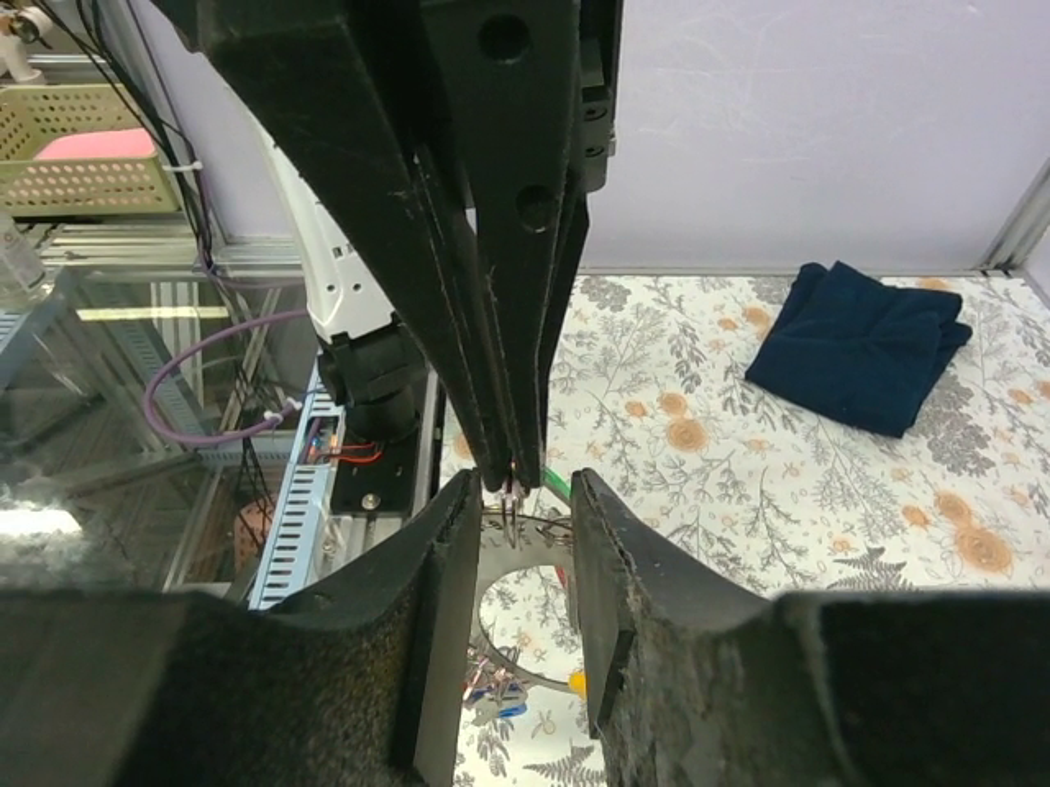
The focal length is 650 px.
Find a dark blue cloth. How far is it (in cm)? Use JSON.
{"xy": [858, 348], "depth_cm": 64.9}
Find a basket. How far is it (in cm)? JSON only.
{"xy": [59, 187], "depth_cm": 81.7}
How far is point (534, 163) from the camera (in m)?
0.110
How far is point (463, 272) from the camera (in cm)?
13.0
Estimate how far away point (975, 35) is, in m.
0.646
